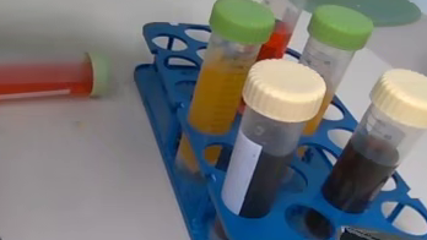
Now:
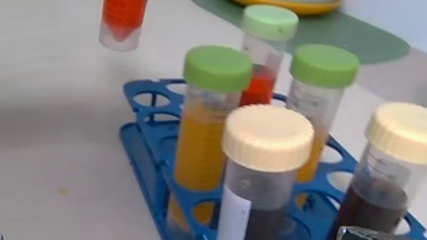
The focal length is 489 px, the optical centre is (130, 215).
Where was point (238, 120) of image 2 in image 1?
[261, 71]
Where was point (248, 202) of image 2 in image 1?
[259, 147]
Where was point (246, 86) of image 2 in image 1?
[266, 40]
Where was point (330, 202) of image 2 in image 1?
[327, 157]
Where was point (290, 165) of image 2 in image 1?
[301, 118]
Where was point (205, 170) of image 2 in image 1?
[218, 116]
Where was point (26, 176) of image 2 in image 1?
[44, 107]
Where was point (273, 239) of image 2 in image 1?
[276, 182]
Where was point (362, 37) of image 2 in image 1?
out of view
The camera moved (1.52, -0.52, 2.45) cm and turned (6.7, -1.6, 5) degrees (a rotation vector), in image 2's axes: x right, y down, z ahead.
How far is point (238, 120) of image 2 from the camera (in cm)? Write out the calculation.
Match in image 1: (261, 71)
Lens distortion: small
Corrected for the turn = (261, 71) rotated by (-6.7, 1.6, -5) degrees = (261, 119)
Shift in x = 261 - 238 = 23 px
Pixels from centre = 261 - 130 = 131 px
Depth = (focal length * move right - pixels from centre * move ahead) / shift = (489 * 1.52 - 131 * 2.45) / 23 = (743.28 - 320.95) / 23 = 422.33 / 23 = 18.4 cm
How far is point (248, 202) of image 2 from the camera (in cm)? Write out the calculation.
Match in image 1: (259, 147)
Lens distortion: small
Corrected for the turn = (259, 147) rotated by (-6.7, 1.6, -5) degrees = (268, 193)
Shift in x = 268 - 248 = 20 px
Pixels from centre = 268 - 130 = 138 px
Depth = (focal length * move right - pixels from centre * move ahead) / shift = (489 * 1.52 - 138 * 2.45) / 20 = (743.28 - 338.1) / 20 = 405.18 / 20 = 20.3 cm
